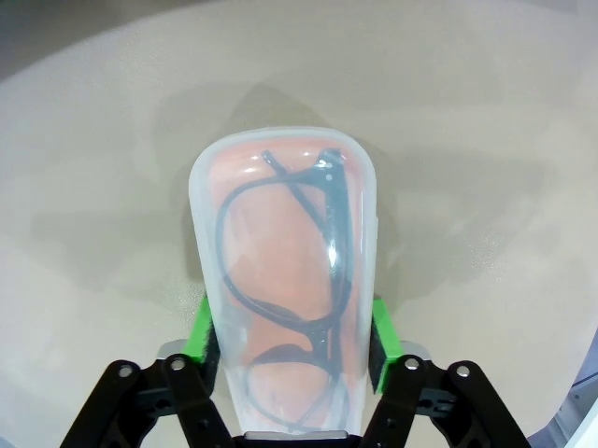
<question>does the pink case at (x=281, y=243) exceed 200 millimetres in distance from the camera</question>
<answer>No.</answer>
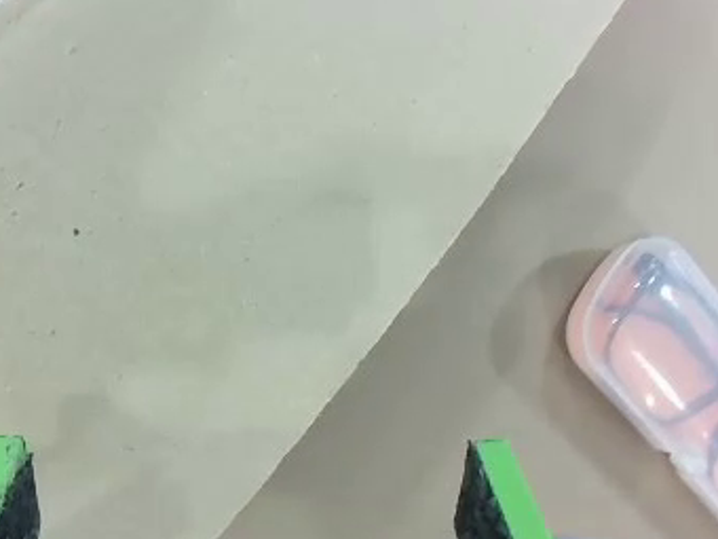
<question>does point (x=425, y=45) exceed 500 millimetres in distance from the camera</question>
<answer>No.</answer>
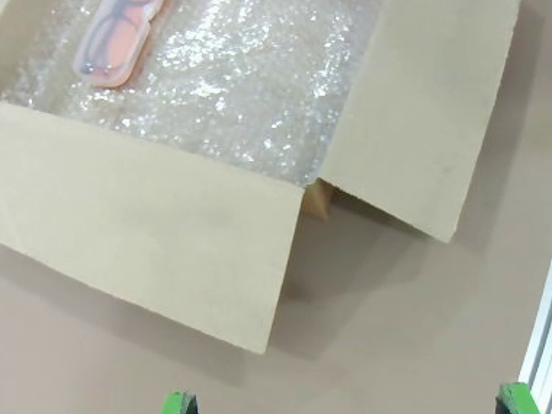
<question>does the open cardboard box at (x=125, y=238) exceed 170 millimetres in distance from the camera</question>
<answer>Yes.</answer>
